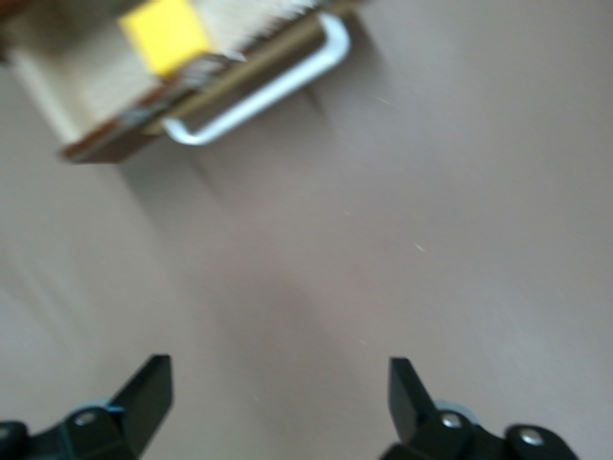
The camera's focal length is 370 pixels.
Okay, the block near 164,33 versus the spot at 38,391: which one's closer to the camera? block near 164,33
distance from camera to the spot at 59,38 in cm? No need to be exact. 33
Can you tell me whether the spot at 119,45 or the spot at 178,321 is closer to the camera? spot at 119,45
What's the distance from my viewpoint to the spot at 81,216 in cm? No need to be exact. 50
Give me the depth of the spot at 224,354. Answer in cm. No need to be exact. 52
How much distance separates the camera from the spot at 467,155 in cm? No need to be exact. 46
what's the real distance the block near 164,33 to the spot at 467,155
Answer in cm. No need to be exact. 36
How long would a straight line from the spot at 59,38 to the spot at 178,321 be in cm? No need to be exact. 36
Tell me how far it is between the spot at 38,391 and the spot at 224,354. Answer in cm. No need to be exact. 29
